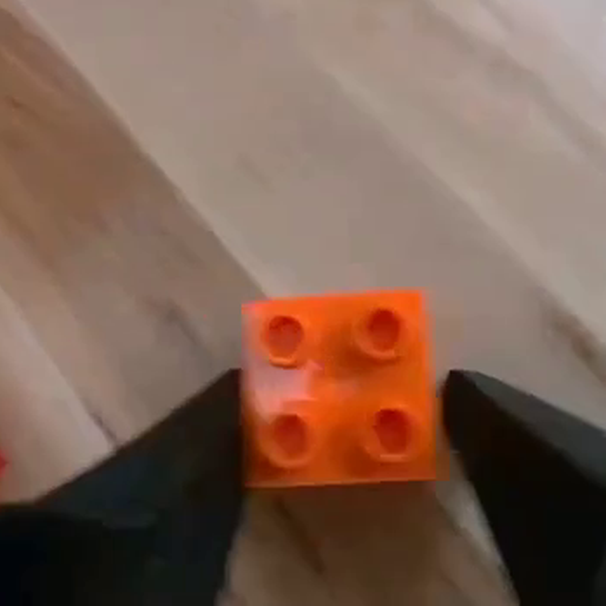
Edge to edge, how wide is the small orange block? Maybe 31 mm.
